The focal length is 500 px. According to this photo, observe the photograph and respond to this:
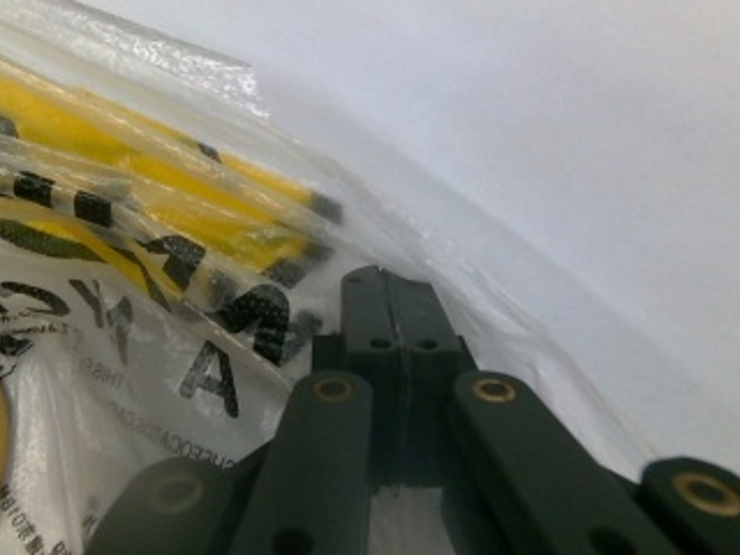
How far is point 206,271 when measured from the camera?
96 mm

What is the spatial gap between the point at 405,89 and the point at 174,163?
0.066m

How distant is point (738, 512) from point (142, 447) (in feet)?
0.277

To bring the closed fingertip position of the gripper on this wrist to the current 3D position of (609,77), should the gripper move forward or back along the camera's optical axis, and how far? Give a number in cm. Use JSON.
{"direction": "forward", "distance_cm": 2.2}

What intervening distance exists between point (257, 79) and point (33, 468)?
113mm

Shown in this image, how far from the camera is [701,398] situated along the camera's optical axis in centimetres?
10.2

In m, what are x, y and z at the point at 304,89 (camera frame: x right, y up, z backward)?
(-0.019, 0.054, -0.143)

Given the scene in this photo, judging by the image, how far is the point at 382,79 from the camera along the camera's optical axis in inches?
5.59

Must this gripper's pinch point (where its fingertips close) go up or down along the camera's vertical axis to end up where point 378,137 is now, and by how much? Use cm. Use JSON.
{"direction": "up", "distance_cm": 4.3}

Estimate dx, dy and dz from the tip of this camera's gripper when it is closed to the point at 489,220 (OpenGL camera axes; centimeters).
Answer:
(2.6, 1.9, -0.4)

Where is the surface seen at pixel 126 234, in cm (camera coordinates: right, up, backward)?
(-5.0, 0.9, -10.0)

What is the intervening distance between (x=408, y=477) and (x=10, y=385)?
74mm

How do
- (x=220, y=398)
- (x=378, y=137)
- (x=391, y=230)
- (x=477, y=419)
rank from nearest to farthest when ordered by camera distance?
(x=477, y=419)
(x=220, y=398)
(x=391, y=230)
(x=378, y=137)

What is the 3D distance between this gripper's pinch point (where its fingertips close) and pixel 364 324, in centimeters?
3.0

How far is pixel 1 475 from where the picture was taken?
0.268ft

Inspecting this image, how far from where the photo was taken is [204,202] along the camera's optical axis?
0.108 meters

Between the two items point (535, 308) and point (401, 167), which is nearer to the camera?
point (535, 308)

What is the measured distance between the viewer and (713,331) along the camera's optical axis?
10.7 centimetres

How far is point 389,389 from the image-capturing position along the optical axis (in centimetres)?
7.8

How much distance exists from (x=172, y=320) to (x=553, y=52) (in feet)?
0.396

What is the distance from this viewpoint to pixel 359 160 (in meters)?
0.120

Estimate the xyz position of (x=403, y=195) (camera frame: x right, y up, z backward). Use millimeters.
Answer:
(7, 18, -111)

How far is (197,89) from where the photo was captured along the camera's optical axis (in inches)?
5.42

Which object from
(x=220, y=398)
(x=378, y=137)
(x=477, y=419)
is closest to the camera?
(x=477, y=419)

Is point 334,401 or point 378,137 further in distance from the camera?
point 378,137

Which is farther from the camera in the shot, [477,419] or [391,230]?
[391,230]

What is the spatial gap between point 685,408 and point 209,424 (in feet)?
0.299
